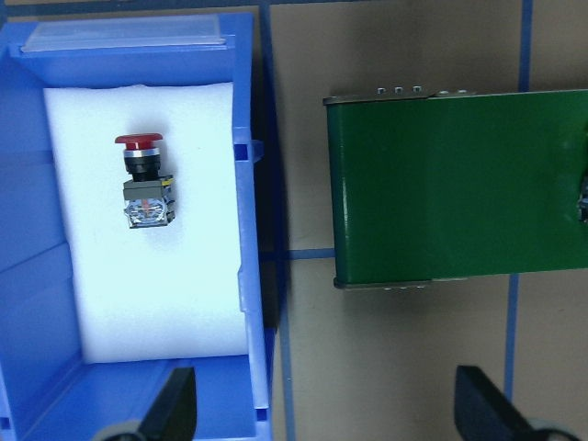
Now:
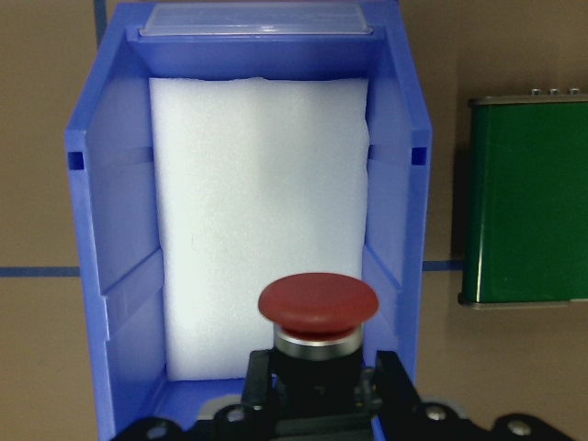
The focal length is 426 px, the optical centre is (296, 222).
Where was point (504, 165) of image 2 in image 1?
[356, 157]
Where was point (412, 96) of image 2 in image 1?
[241, 100]
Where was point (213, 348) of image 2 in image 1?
[120, 331]
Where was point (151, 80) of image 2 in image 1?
[45, 90]
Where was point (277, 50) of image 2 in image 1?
[147, 61]
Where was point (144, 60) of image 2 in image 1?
[34, 72]
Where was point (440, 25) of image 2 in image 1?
[312, 30]
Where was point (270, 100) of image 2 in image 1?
[153, 105]
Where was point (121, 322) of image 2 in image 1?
[9, 305]
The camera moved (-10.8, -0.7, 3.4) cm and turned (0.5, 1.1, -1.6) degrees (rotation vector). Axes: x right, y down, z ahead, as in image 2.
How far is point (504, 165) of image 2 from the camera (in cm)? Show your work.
Same point in image 1: (356, 157)
Lens distortion: small
Corrected for the turn = (356, 157) rotated by (-0.5, -1.1, 1.6) degrees = (349, 163)
Shift in x = 349 - 504 = -155 px
Pixels from centre = 349 - 296 = 53 px
Depth = (focal length * move right - pixels from centre * move ahead) / shift = (426 * (-10.8) - 53 * 3.4) / (-155) = (-4600.8 - 180.2) / (-155) = -4781 / (-155) = 30.8 cm
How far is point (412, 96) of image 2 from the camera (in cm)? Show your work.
Same point in image 1: (241, 100)
Lens distortion: small
Corrected for the turn = (241, 100) rotated by (-0.5, -1.1, 1.6) degrees = (236, 102)
Shift in x = 236 - 412 = -176 px
Pixels from centre = 236 - 296 = -60 px
Depth = (focal length * move right - pixels from centre * move ahead) / shift = (426 * (-10.8) - (-60) * 3.4) / (-176) = (-4600.8 - (-204)) / (-176) = -4396.8 / (-176) = 25.0 cm
